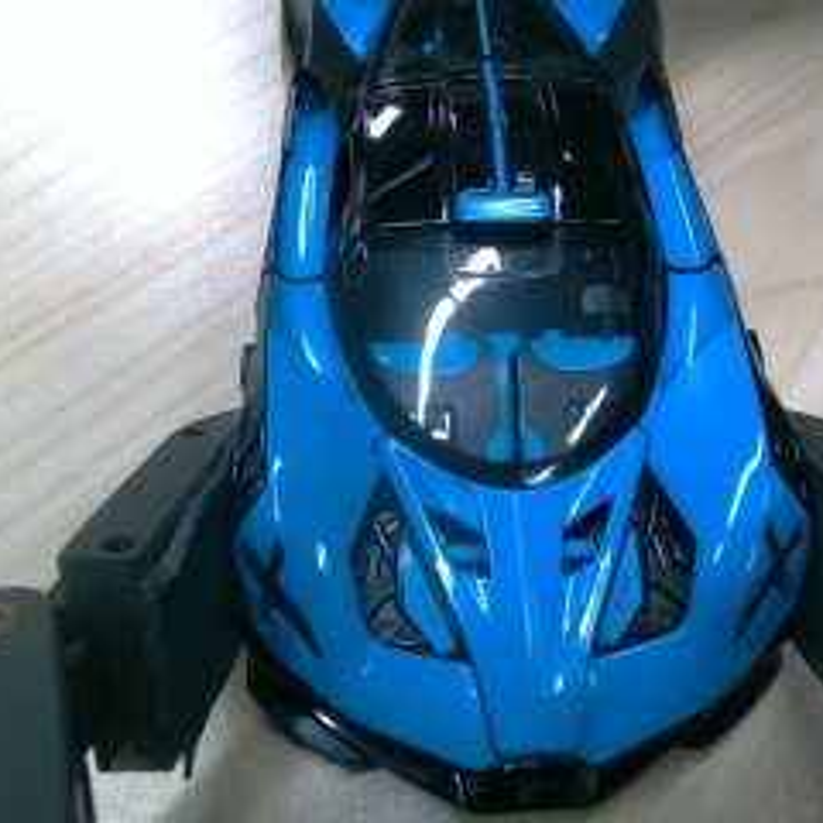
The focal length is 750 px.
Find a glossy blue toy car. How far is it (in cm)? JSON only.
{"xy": [522, 540], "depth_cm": 7.5}
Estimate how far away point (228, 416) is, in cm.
9.0
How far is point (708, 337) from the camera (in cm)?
8.6
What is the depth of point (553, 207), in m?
0.09
